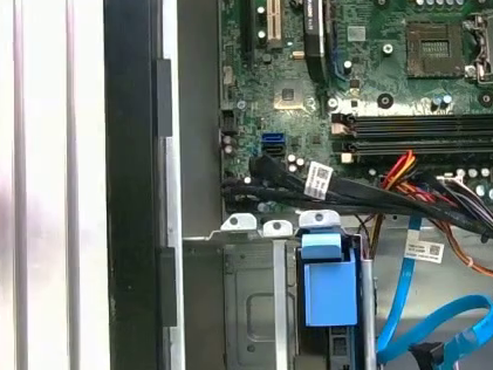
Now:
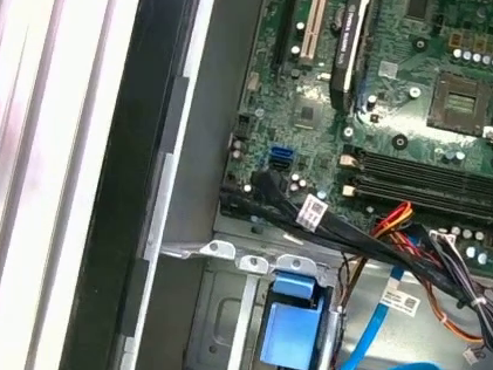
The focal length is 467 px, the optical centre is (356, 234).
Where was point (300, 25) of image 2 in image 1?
[260, 9]
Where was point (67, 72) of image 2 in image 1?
[43, 112]
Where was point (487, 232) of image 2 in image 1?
[492, 167]
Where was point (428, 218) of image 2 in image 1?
[430, 168]
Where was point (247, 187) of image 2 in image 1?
[247, 180]
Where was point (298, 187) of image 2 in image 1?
[296, 167]
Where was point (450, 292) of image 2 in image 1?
[471, 228]
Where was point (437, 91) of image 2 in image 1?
[409, 43]
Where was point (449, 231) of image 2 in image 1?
[454, 174]
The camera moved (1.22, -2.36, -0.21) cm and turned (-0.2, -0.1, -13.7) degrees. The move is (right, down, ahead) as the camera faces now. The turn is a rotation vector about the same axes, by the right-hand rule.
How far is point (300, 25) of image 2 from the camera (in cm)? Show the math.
In image 1: (260, 9)
Lens distortion: small
Corrected for the turn = (260, 9) rotated by (0.2, 0.1, 13.7) degrees = (317, -9)
Disparity in y = -9 - 25 = -34 px
Pixels from centre = -9 - 234 = -243 px
Depth = (focal length * move down - pixels from centre * move ahead) / disparity = (467 * (-2.36) - (-243) * (-0.21)) / (-34) = (-1102.12 - 51.03) / (-34) = -1153.15 / (-34) = 33.9 cm
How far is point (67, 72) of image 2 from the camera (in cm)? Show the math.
In image 1: (43, 112)
Lens distortion: too large to triangulate
Depth ≈ 35.7 cm
